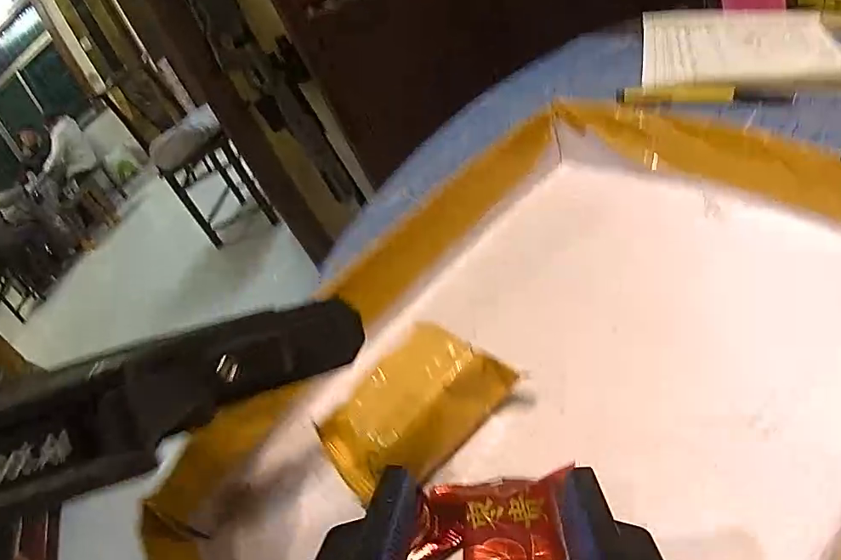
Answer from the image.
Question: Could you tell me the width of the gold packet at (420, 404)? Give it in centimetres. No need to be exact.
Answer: 5 cm.

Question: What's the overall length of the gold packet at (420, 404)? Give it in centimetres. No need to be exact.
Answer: 7 cm.

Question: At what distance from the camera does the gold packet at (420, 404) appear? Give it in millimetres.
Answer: 188 mm.

